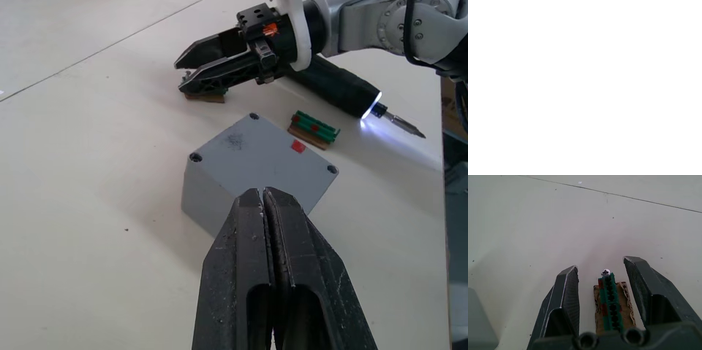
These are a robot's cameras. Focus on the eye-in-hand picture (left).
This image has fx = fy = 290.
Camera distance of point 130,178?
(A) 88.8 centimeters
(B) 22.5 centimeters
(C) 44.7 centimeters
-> B
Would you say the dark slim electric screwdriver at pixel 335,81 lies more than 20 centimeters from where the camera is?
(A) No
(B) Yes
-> B
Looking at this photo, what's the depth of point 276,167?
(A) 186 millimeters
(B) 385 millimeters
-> A
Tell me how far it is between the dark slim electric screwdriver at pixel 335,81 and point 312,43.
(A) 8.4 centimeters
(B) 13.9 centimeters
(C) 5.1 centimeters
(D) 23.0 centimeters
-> A
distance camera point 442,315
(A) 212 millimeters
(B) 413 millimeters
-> A
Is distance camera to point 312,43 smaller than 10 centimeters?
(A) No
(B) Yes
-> A
